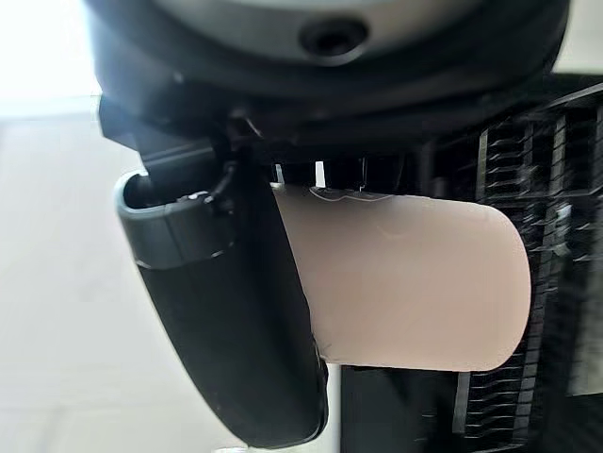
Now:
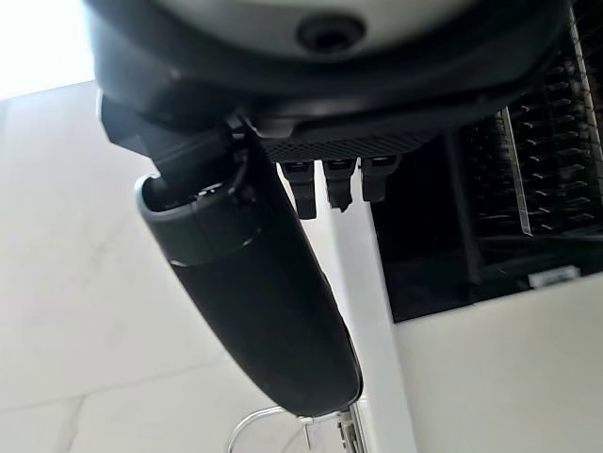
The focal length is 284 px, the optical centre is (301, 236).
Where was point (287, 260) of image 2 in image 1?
on the gripper
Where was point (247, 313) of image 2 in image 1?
on the gripper
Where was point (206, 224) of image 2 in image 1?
on the gripper
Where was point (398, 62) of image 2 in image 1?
on the gripper
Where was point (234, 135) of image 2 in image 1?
on the gripper
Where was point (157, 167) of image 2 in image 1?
on the gripper
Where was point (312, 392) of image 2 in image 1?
on the gripper
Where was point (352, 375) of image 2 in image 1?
on the gripper
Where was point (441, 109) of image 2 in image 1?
on the gripper
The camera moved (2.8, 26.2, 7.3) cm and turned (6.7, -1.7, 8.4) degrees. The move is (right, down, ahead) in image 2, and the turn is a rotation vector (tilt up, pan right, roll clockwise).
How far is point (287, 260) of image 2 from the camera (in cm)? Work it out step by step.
In image 1: it moves with the camera, so can't triangulate
Depth by eye ≈ 6.4 cm
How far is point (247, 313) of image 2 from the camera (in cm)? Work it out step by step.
In image 1: it moves with the camera, so can't triangulate
Depth by eye ≈ 6.7 cm
